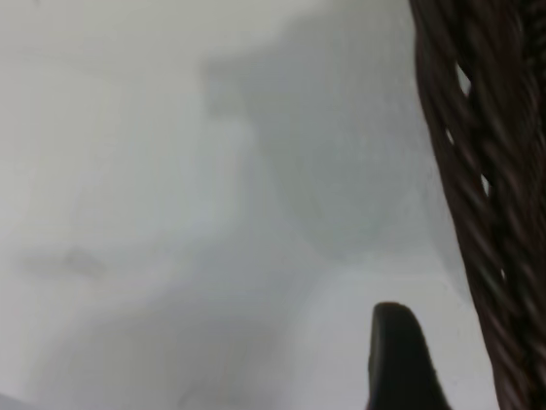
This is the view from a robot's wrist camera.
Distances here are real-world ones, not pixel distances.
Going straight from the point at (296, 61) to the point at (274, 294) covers 0.107 m.
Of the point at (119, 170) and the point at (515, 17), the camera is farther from the point at (119, 170).
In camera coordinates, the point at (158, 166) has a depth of 0.254 m.
